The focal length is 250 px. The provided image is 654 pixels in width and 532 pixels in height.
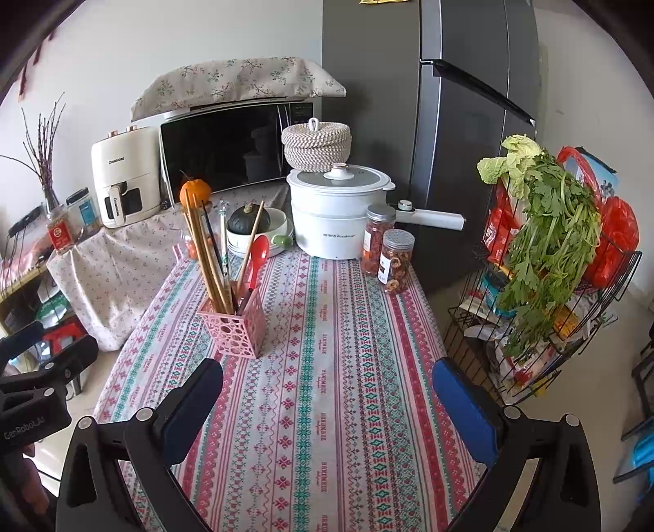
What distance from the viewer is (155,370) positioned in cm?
33.5

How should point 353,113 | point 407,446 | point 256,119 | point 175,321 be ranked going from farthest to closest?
point 353,113, point 256,119, point 175,321, point 407,446

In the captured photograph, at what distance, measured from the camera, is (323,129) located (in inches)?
20.42

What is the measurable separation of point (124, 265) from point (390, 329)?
79.3 cm

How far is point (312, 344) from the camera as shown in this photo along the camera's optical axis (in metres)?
0.398

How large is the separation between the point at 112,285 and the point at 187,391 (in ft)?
2.760

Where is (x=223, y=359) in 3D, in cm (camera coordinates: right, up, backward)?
(-16.8, -11.4, -36.8)

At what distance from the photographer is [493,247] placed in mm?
403

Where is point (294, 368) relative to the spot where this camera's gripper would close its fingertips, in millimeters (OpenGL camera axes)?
(-52, -84, -232)

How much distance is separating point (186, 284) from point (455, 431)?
0.577 metres

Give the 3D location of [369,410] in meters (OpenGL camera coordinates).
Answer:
(0.054, -0.164, -0.307)

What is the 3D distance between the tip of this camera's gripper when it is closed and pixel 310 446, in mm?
212

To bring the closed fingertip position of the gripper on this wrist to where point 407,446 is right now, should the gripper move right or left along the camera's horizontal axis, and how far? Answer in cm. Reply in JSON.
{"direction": "right", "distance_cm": 9.7}

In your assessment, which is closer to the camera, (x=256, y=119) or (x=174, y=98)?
(x=174, y=98)

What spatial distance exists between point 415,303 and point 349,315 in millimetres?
136

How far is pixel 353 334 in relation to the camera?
0.415 metres

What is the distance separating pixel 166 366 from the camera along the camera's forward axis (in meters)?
0.345

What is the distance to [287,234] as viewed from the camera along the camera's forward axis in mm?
572

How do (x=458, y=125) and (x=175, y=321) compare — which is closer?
(x=175, y=321)

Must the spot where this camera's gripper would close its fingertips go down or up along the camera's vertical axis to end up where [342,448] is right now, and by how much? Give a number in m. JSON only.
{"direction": "down", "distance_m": 0.161}

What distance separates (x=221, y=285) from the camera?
0.336 meters

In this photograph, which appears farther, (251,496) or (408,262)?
(408,262)

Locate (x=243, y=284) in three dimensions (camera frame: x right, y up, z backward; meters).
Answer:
(-0.127, 0.005, -0.358)

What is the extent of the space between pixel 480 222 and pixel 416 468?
0.912m

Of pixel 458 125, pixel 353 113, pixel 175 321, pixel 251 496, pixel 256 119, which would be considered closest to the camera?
pixel 251 496

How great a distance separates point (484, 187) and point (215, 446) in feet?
3.348

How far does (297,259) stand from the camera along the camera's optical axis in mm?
577
